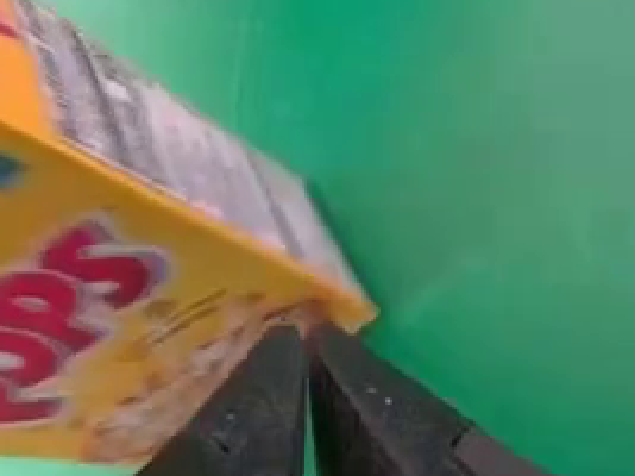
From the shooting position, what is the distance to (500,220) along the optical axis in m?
0.18

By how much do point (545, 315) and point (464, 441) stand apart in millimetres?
99

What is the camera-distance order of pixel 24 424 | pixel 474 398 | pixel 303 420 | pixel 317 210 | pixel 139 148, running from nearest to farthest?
pixel 303 420 < pixel 139 148 < pixel 24 424 < pixel 474 398 < pixel 317 210

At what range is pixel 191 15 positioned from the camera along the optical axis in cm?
23.0

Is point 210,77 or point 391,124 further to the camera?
point 210,77

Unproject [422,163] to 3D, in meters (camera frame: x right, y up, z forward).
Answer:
(0.024, 0.018, 0.187)

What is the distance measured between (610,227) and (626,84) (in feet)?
0.10

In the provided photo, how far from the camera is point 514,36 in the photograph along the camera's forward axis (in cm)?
18.6

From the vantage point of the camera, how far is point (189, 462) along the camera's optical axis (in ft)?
0.22

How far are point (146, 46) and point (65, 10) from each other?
4.3cm

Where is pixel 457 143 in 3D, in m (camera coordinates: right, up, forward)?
(0.032, 0.022, 0.185)

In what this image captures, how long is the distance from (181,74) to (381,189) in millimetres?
76

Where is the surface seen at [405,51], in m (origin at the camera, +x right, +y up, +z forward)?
(0.022, 0.047, 0.197)

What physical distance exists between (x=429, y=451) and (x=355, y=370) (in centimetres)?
2.1

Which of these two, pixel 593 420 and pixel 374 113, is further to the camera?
pixel 374 113

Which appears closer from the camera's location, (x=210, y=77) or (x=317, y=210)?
(x=317, y=210)

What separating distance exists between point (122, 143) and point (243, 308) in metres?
0.05

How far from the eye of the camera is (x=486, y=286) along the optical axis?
0.569 ft

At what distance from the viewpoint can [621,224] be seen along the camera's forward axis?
0.17 meters

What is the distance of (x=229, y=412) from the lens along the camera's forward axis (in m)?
0.08

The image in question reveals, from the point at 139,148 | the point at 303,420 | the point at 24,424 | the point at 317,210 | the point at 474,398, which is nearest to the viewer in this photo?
the point at 303,420

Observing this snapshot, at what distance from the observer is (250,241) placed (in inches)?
5.26

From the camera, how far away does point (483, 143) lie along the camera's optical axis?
18.2 cm
